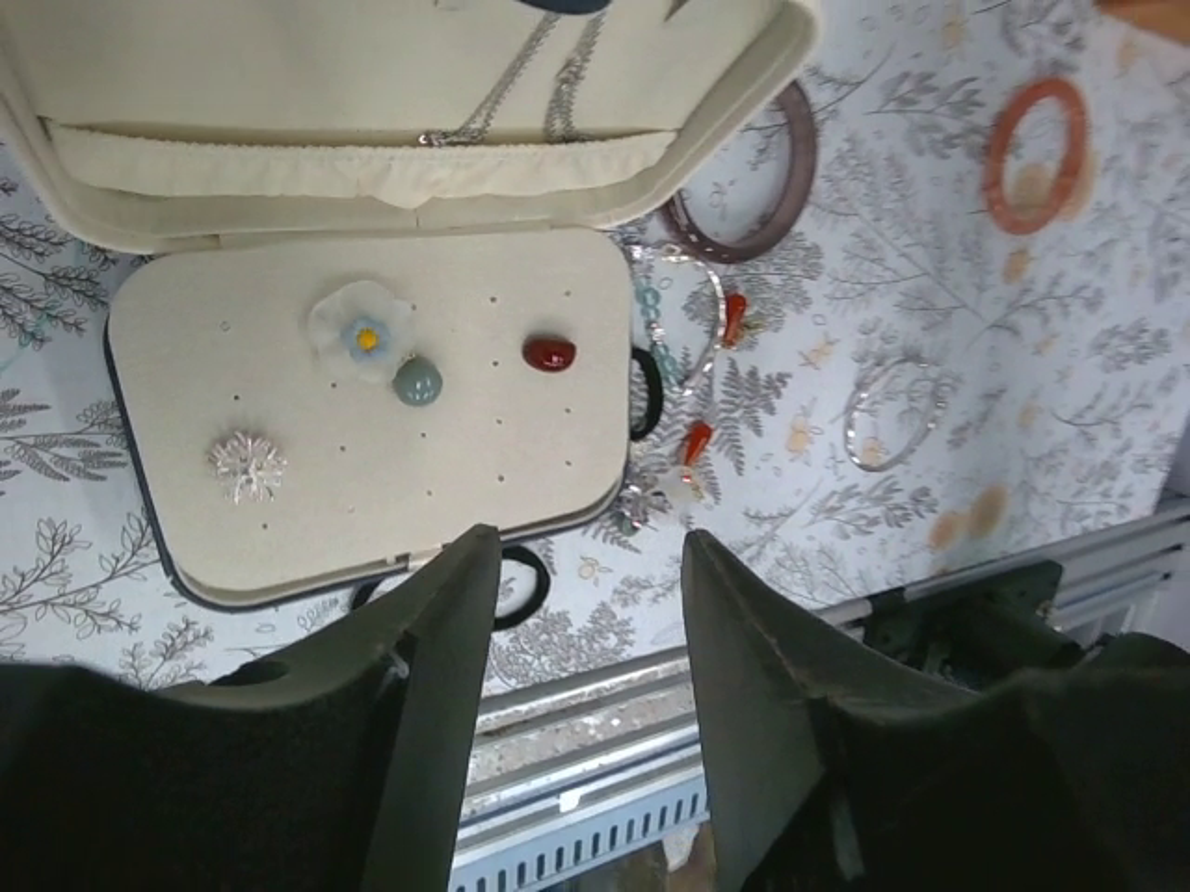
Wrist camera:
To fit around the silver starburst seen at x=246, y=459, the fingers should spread 2 centimeters.
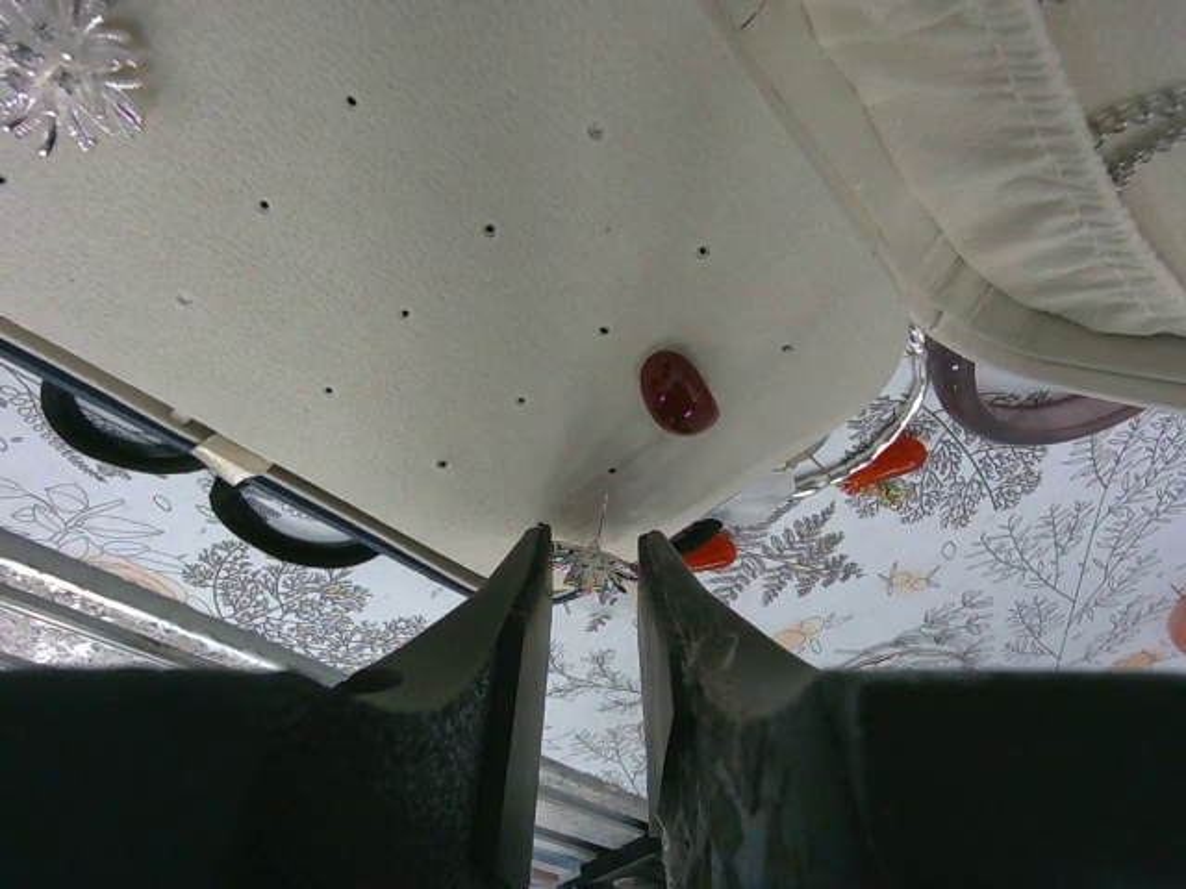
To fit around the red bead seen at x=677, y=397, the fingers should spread 1 centimeter.
